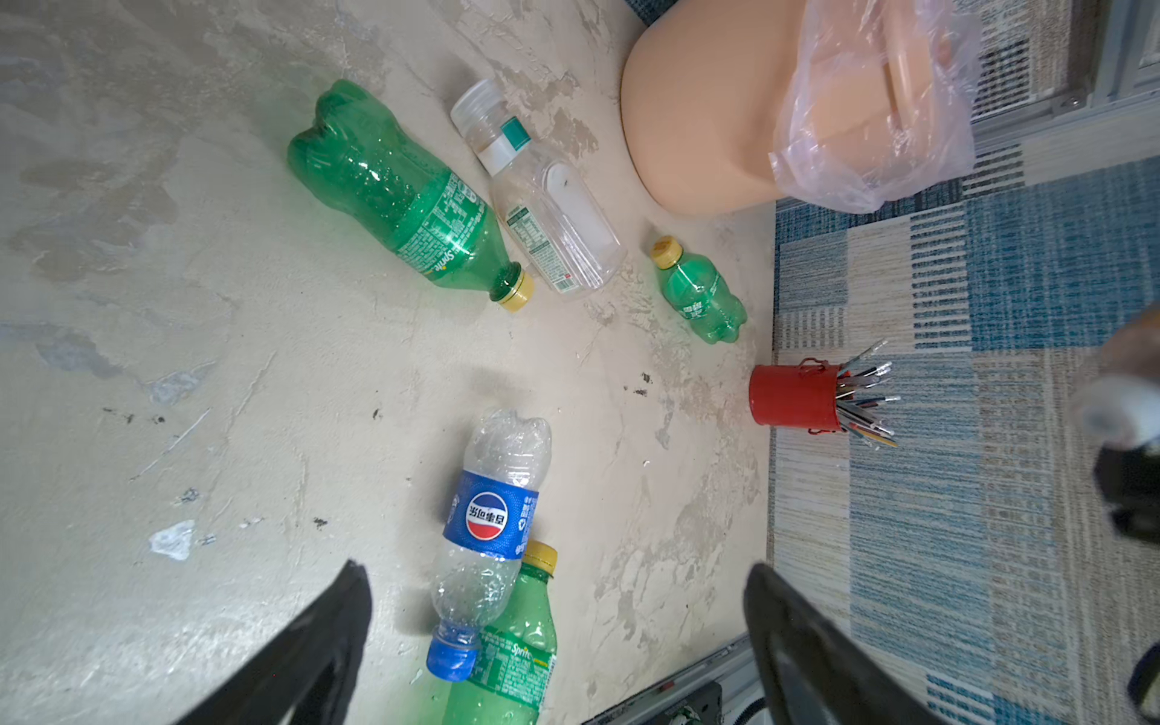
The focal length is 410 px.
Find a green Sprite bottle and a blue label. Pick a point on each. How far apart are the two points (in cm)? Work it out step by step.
Green Sprite bottle: at (368, 172), depth ≈ 21.6 cm
Blue label: at (493, 507), depth ≈ 25.8 cm
Gap across the image ≈ 19.1 cm
Depth gap = 25.8 - 21.6 = 4.2 cm
Distance = sqrt(gap across the image^2 + depth gap^2) = sqrt(19.1^2 + 4.2^2) = 19.6 cm
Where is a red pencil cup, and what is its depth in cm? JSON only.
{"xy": [791, 391], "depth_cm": 59.0}
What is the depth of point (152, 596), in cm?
19.2
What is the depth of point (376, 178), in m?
0.218
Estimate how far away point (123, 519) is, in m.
0.187
